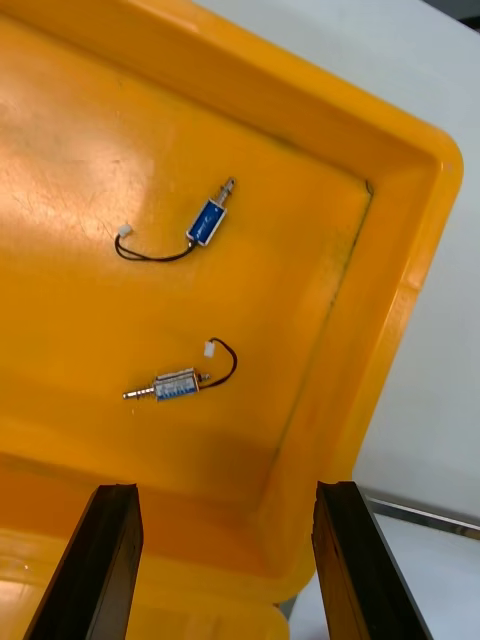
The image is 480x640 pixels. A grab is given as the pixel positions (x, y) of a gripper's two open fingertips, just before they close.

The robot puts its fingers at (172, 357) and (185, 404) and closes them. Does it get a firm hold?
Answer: Yes

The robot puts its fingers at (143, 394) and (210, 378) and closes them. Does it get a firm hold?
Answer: Yes

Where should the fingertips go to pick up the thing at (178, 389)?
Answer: [[169, 357], [183, 405]]

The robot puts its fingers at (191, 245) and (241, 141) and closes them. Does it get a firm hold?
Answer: No

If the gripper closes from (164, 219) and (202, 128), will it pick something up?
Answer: No

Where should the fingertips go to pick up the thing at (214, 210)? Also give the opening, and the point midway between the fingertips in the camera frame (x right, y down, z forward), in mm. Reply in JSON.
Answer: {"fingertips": [[189, 195], [235, 226]], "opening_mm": 38, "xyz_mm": [-12, -69, 272]}

